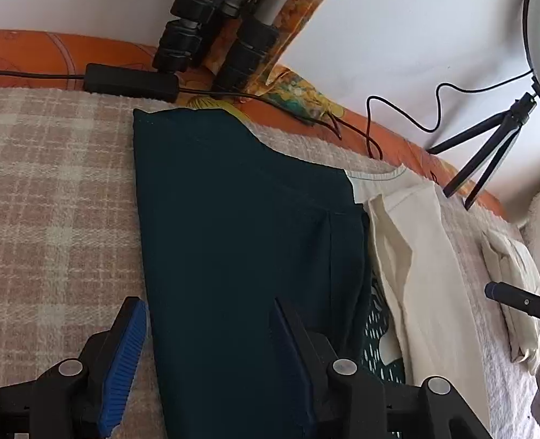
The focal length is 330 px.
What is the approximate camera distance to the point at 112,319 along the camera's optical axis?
12.2cm

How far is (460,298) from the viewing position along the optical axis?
11.49 inches

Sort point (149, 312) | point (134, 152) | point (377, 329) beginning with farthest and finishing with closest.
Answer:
point (377, 329) > point (134, 152) > point (149, 312)

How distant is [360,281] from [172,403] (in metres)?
0.13

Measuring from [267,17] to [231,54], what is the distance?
0.133 ft

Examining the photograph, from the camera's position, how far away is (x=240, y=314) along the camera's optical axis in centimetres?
14.8

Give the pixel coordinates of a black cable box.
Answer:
[132,82]

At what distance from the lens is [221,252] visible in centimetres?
16.0

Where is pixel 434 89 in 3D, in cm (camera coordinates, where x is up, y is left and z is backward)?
(16.5, -22.2, -36.8)

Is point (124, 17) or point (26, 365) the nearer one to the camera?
point (26, 365)

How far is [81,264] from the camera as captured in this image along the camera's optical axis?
0.13 meters

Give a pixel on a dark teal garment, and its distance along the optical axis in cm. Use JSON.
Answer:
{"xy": [241, 272], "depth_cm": 16.0}

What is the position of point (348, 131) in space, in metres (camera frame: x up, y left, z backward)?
(0.092, -0.086, -0.334)

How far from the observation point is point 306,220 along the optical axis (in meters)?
0.21

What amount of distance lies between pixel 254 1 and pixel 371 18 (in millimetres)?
144

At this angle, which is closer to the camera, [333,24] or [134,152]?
[134,152]

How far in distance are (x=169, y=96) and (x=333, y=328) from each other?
0.18 m

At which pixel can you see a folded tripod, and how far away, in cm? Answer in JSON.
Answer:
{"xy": [247, 52], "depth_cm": 21.5}

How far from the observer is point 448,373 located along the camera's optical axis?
0.732 feet

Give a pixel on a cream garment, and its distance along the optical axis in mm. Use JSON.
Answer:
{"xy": [422, 272], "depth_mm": 269}

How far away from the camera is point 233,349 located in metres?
0.14
